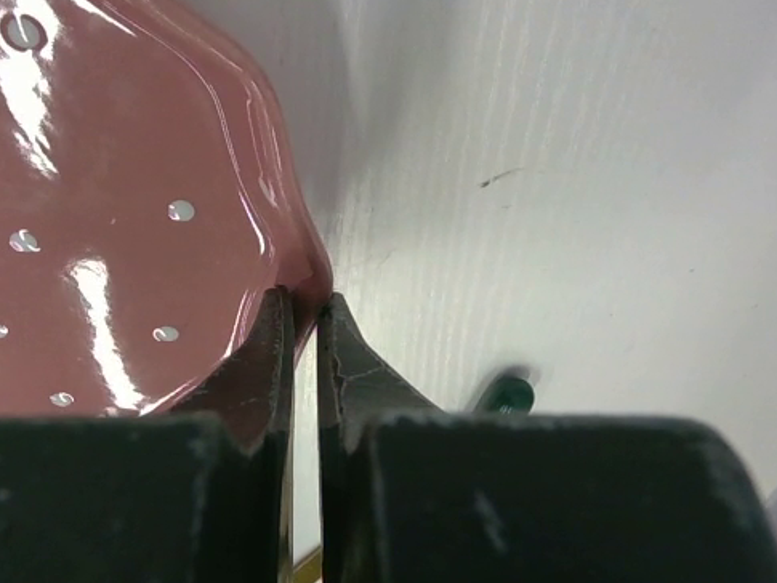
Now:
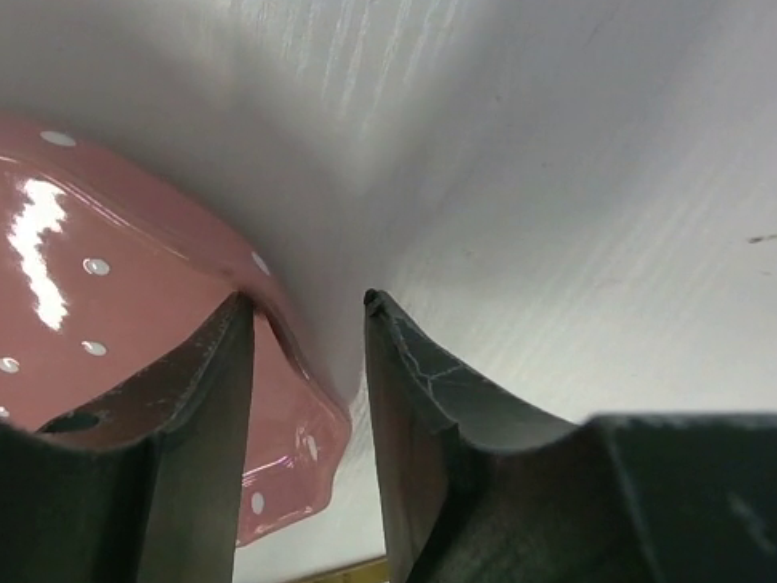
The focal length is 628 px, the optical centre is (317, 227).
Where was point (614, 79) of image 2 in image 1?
[315, 94]
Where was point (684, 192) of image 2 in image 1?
[414, 164]
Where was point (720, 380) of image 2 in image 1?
[517, 299]
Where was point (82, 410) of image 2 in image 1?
on the gripper
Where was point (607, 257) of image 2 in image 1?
[382, 232]
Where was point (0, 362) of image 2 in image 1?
out of view
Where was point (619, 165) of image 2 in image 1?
[353, 159]
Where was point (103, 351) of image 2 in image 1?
out of view
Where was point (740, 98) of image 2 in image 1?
[418, 81]
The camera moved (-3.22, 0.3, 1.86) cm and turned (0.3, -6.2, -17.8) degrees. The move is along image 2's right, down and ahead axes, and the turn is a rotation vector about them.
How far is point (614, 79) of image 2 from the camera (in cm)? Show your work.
In image 1: (315, 94)
Lens distortion: small
With the camera's turn undone = (315, 94) rotated by (-0.3, 6.2, 17.8) degrees = (423, 113)
Shift in x = 423 - 614 = -191 px
Pixels from centre = 423 - 317 = 106 px
Depth = (focal length * move right - pixels from centre * move ahead) / shift = (628 * (-3.22) - 106 * 1.86) / (-191) = (-2022.16 - 197.16) / (-191) = -2219.32 / (-191) = 11.6 cm
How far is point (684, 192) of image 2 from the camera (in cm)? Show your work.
In image 1: (414, 164)
Lens distortion: small
With the camera's turn undone = (414, 164) rotated by (-0.3, 6.2, 17.8) degrees = (499, 210)
Shift in x = 499 - 684 = -185 px
Pixels from centre = 499 - 317 = 182 px
Depth = (focal length * move right - pixels from centre * move ahead) / shift = (628 * (-3.22) - 182 * 1.86) / (-185) = (-2022.16 - 338.52) / (-185) = -2360.68 / (-185) = 12.8 cm
